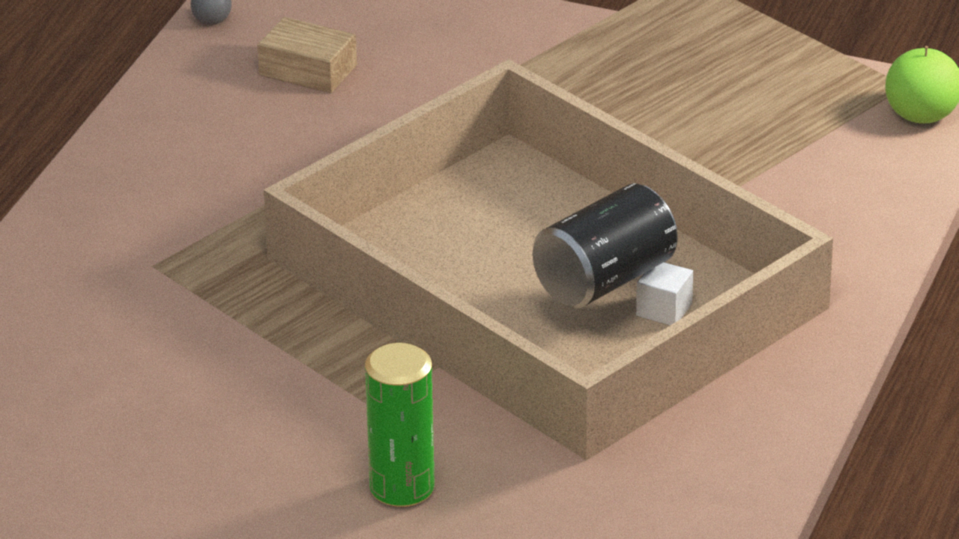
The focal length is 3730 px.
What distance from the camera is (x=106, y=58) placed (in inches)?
193.38

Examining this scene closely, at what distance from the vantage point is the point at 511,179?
3.40 meters

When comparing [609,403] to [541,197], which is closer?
[609,403]

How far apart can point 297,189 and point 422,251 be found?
12.7cm

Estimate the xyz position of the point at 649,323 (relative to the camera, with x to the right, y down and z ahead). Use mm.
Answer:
(147, 47, 3224)

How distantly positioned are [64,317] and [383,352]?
391 mm

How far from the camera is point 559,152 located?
3.42 meters

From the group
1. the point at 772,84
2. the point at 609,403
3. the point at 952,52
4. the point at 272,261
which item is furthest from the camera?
the point at 952,52

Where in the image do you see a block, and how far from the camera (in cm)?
(307, 55), 351.5 cm

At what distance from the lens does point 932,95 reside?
11.267 feet

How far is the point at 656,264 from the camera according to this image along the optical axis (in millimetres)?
3201

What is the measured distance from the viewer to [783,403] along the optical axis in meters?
3.14

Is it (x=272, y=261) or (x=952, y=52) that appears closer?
(x=272, y=261)

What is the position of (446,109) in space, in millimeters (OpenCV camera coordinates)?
(-30, -145, 3382)

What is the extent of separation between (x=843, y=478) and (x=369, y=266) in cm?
113.9

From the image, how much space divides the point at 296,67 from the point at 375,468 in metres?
0.63

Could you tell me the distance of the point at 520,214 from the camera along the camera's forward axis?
132.24 inches

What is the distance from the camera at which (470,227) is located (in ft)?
10.97
